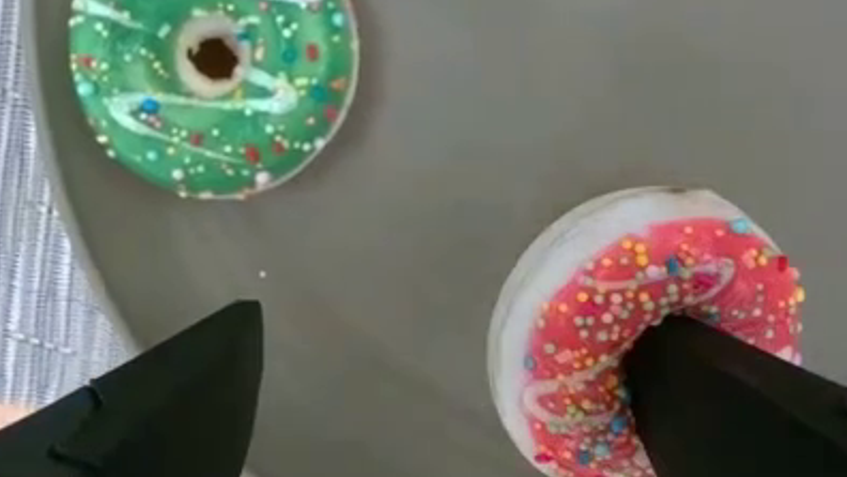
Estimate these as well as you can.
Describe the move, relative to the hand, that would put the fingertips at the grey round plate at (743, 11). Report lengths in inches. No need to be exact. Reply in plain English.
Move 2 inches to the right, 2 inches up and 1 inch forward.
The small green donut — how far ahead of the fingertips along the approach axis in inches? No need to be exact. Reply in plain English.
Something like 1 inch.
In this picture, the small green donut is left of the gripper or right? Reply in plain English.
Hmm, left.
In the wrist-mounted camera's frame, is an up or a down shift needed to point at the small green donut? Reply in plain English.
Up, in its own frame.
